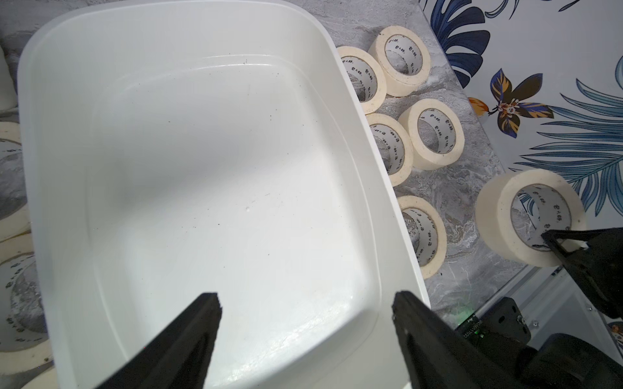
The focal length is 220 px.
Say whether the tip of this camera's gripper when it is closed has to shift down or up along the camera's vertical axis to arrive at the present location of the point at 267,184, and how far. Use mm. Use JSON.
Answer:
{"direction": "up", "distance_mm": 48}

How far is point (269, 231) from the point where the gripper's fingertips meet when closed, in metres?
0.213

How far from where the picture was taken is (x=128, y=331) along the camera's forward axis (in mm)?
223

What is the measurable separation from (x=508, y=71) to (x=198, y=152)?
0.605 metres

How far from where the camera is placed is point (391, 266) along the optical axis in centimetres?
28.2

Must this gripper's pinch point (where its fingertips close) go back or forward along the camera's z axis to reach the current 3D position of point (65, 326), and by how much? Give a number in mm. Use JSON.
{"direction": "forward", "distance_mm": 70}

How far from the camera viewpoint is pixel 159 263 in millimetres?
263

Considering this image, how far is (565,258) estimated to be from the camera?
0.864ft

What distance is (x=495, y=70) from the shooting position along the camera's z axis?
18.18 inches

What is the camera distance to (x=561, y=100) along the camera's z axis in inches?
15.45

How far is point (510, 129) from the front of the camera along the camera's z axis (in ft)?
1.547

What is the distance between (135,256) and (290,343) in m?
0.214

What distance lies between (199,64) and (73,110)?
15.6 cm

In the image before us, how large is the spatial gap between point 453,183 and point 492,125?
0.217m

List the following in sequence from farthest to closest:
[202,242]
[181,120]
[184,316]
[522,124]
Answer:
[522,124]
[181,120]
[202,242]
[184,316]

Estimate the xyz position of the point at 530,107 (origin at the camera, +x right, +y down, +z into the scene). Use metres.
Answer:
(0.445, -0.139, 0.432)

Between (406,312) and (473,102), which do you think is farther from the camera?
(473,102)

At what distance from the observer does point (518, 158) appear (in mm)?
476

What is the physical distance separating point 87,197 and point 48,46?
0.455ft

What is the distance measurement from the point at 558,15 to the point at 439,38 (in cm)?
21.2

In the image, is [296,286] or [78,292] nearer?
[78,292]

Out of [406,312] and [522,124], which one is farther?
[522,124]

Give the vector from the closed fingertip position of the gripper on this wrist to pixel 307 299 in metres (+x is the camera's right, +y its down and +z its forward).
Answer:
(0.001, 0.097, 0.199)

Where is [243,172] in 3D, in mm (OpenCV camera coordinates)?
(-90, -13, 310)

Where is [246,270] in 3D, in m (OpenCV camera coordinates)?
(-0.078, 0.107, 0.284)

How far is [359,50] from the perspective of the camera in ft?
1.205

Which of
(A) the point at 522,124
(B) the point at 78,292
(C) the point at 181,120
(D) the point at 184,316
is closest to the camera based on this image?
(D) the point at 184,316
